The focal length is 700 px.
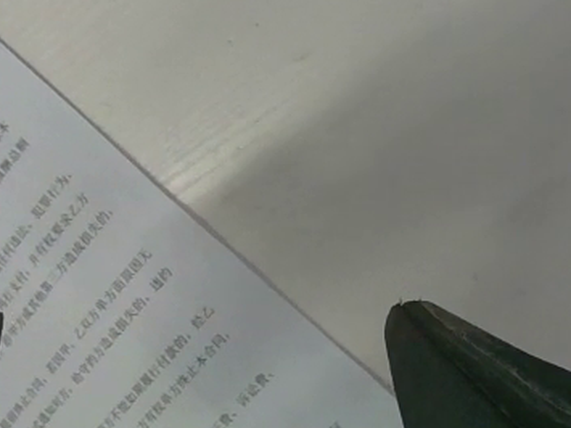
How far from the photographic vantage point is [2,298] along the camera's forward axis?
0.731 feet

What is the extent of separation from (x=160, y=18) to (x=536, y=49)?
0.345 ft

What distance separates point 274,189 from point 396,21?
0.189 ft

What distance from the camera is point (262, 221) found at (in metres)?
0.21

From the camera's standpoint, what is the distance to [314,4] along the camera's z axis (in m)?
0.20

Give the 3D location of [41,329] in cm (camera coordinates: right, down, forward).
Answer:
(-8.0, 3.8, 22.2)

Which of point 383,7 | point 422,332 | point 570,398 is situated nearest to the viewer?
point 570,398

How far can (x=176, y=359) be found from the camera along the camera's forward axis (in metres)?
0.22

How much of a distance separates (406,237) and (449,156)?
2.5cm

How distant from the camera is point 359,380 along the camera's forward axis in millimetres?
210

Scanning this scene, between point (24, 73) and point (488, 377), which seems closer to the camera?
point (488, 377)

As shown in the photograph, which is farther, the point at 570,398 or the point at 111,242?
the point at 111,242

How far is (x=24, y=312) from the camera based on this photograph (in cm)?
22.2

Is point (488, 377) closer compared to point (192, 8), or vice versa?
point (488, 377)

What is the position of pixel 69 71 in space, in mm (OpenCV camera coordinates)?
(-67, -44, 212)

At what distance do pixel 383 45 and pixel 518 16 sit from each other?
35mm

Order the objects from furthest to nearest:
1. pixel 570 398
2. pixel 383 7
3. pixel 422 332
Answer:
pixel 383 7 → pixel 422 332 → pixel 570 398

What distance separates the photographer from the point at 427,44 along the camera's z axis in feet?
0.65

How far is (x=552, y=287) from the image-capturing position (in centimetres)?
20.0

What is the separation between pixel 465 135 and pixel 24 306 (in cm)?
14.6

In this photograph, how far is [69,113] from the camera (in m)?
0.21

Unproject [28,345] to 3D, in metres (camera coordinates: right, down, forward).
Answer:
(-0.086, 0.044, 0.223)

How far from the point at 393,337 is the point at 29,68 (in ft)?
0.46
